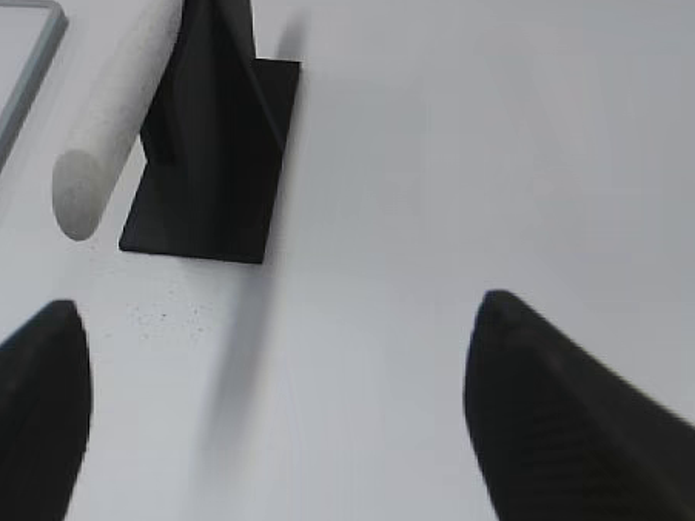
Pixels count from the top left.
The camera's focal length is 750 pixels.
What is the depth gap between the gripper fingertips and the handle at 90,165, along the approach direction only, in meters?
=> 0.131 m
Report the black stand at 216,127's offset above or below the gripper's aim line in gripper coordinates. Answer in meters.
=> 0.053 m down
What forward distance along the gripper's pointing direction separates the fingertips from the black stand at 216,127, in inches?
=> 10.6 in
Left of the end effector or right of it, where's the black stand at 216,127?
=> left
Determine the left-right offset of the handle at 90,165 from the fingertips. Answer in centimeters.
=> 6.0 cm to the left
